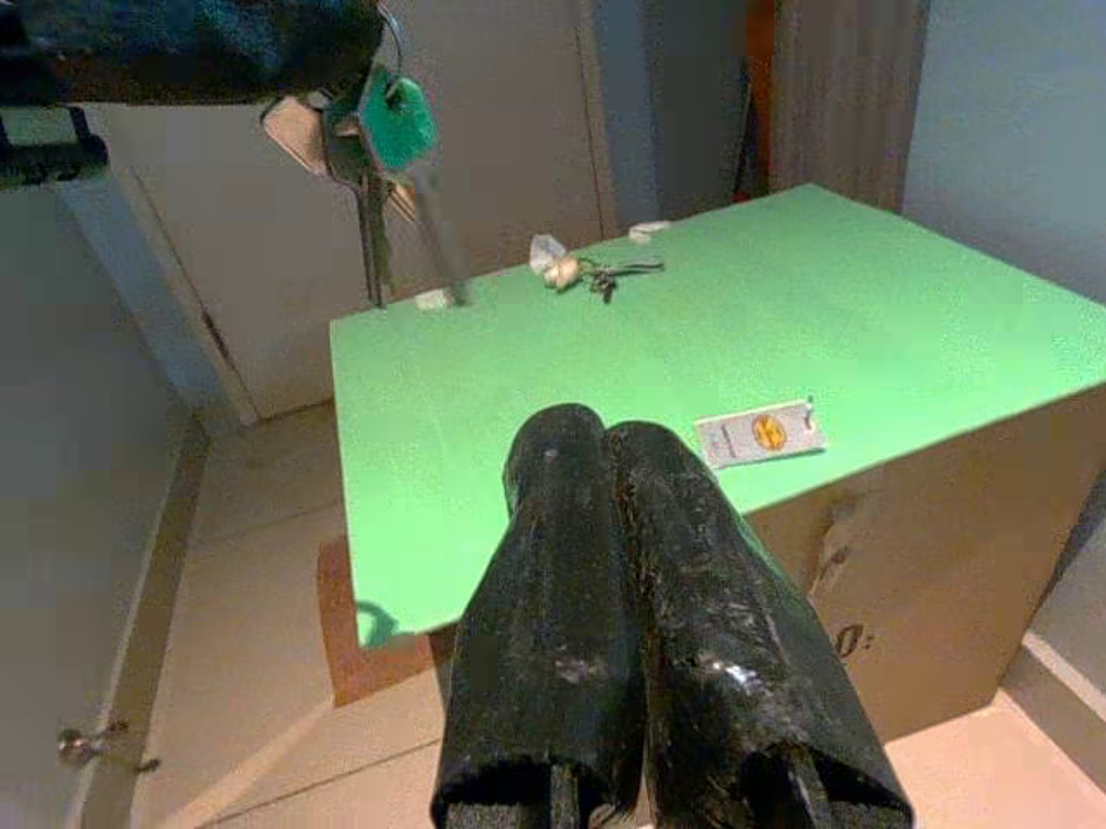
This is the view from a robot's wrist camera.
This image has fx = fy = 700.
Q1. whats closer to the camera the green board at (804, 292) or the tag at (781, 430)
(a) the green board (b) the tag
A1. b

